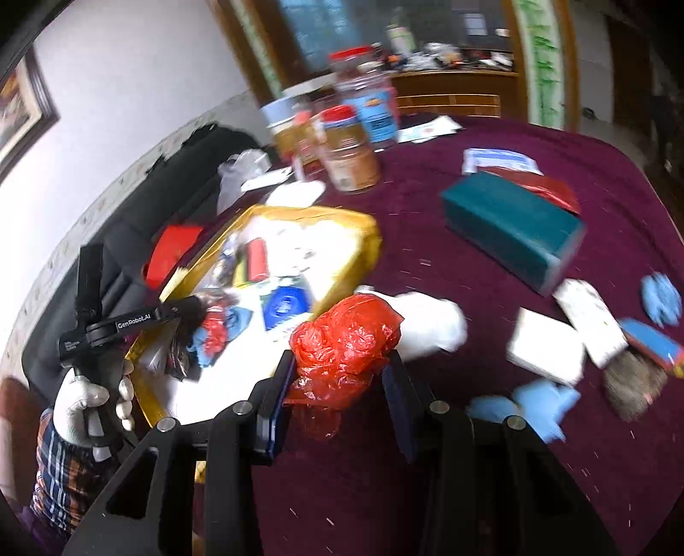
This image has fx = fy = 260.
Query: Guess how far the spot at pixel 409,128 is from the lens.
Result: 51.7 centimeters.
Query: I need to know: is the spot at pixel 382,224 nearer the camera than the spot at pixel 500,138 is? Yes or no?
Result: Yes.
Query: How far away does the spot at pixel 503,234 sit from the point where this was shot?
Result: 21.2 centimeters.
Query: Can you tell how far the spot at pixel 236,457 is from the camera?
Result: 5.3 centimeters.
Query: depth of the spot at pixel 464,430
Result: 6.1 centimeters.
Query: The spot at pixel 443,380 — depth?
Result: 19.4 centimeters.
